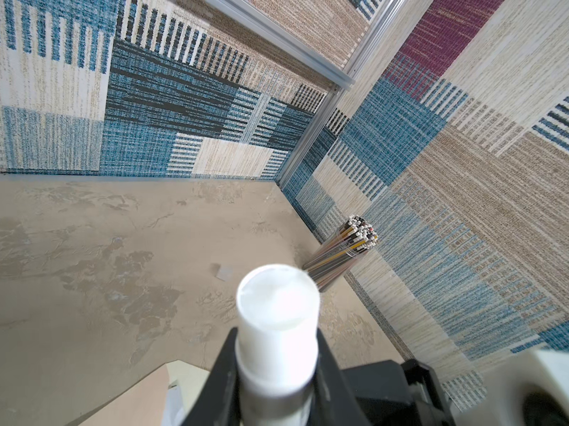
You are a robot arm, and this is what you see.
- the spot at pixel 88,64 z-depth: 36.9 centimetres.
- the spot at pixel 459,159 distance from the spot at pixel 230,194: 56.6 centimetres.
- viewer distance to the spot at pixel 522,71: 47.5 centimetres.
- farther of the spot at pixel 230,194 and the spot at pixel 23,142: The spot at pixel 230,194.
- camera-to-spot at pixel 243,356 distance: 6.7 centimetres.
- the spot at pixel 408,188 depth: 63.0 centimetres.
